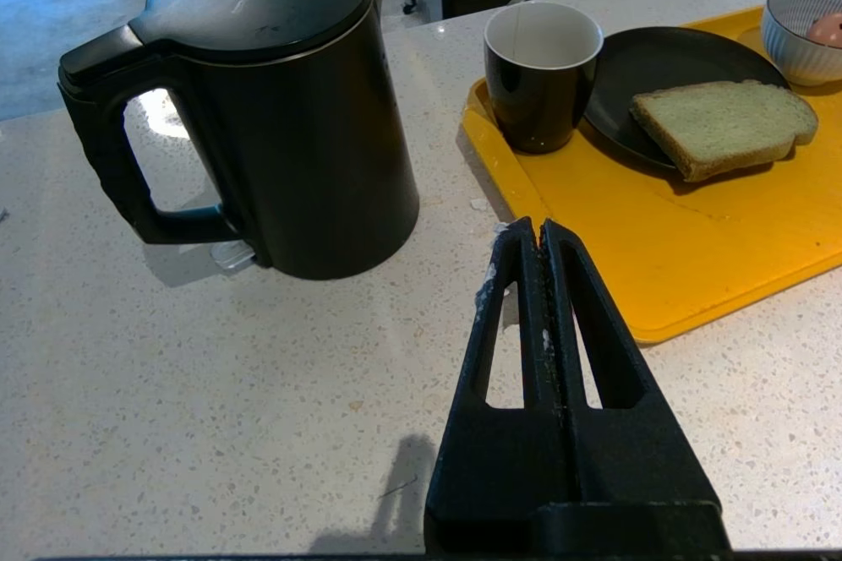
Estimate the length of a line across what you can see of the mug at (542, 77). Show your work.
Real size ≈ 8.3 cm
Edge pixels: (486, 65), (592, 89)
Apparent size = √((592 - 486)² + (89 - 65)²) = 109 px
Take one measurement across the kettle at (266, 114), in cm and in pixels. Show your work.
Real size ≈ 16.6 cm
Edge pixels: (82, 144), (393, 95)
Apparent size = √((393 - 82)² + (144 - 95)²) = 315 px
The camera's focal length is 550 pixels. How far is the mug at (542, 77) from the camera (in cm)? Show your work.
Depth = focal length × real size / apparent size = 550 × 8.3 / 109 = 41.9 cm
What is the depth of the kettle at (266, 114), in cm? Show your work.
Depth = focal length × real size / apparent size = 550 × 16.6 / 315 = 29.0 cm
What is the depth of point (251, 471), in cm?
32.7
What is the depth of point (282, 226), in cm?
35.7
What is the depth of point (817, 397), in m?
0.359
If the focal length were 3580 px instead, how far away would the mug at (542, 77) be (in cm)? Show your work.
Depth = focal length × real size / apparent size = 3580 × 8.3 / 109 = 272.6 cm
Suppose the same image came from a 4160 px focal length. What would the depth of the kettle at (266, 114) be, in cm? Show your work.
Depth = focal length × real size / apparent size = 4160 × 16.6 / 315 = 219.2 cm
